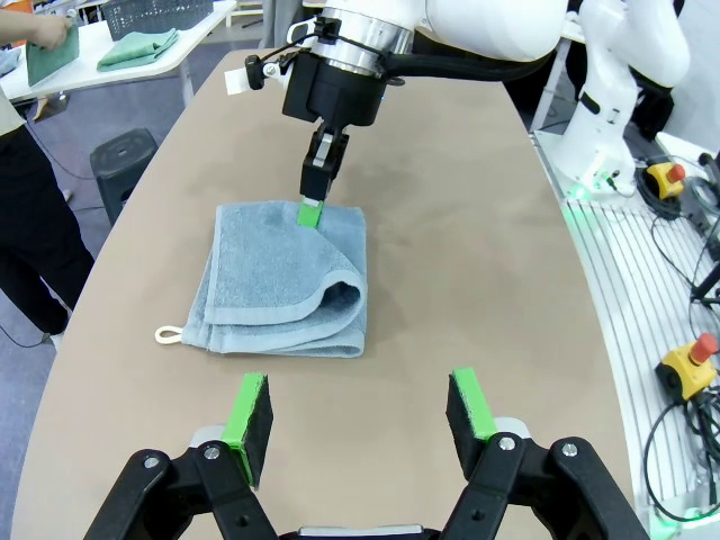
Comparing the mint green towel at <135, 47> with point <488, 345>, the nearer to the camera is point <488, 345>.
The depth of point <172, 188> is 50.7 centimetres.
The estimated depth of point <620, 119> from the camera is 64.9 centimetres.
